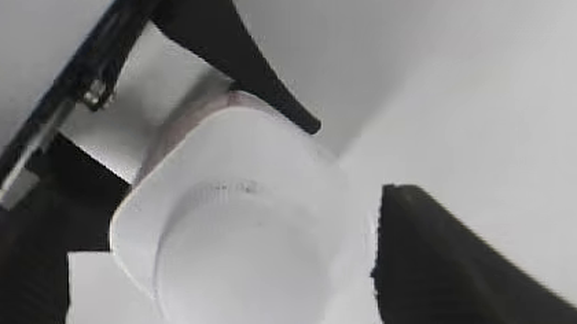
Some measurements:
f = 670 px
the cap located at <236, 282> vertical offset from gripper line, tool frame: Down by 1.9 centimetres.
lens-to-cap located at <236, 282> distance: 13.9 centimetres.
